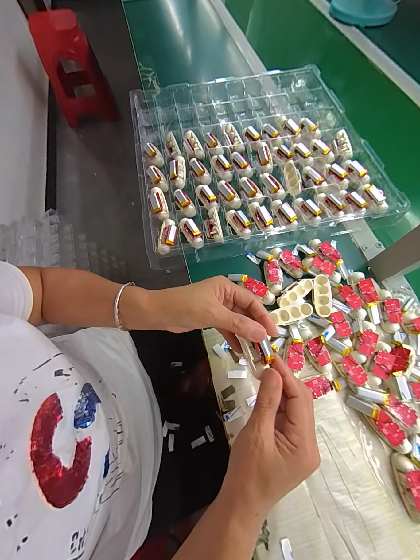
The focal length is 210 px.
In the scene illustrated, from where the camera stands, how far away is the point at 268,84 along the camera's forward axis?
0.537m

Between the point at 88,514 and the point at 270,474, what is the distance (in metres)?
0.181

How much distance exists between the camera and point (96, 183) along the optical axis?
5.407ft

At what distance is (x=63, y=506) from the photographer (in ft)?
0.621

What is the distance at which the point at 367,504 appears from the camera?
0.249m

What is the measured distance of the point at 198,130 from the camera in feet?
1.510

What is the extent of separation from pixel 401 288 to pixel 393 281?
14mm

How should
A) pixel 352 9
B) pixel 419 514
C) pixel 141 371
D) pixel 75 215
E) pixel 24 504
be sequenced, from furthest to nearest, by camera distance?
pixel 75 215
pixel 352 9
pixel 141 371
pixel 419 514
pixel 24 504

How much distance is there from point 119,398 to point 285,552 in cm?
26.8

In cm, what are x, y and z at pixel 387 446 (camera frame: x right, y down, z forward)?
(22.5, 21.1, 27.2)

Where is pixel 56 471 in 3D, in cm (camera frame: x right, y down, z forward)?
(-13.8, 17.2, 19.3)

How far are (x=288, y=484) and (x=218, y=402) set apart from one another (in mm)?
125

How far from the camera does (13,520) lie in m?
0.153

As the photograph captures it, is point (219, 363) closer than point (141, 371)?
Yes

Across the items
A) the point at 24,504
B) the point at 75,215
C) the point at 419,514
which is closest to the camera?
the point at 24,504

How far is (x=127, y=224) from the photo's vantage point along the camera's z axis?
143.2 cm

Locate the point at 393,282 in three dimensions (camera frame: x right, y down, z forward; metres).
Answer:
(0.300, 0.005, 0.351)

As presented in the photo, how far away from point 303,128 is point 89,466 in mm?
656

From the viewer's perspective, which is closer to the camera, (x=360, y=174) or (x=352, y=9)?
(x=360, y=174)

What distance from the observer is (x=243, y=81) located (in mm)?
516

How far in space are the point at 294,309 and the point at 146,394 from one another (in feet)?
0.945

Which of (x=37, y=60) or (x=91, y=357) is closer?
(x=91, y=357)

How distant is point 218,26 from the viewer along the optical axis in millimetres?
1029
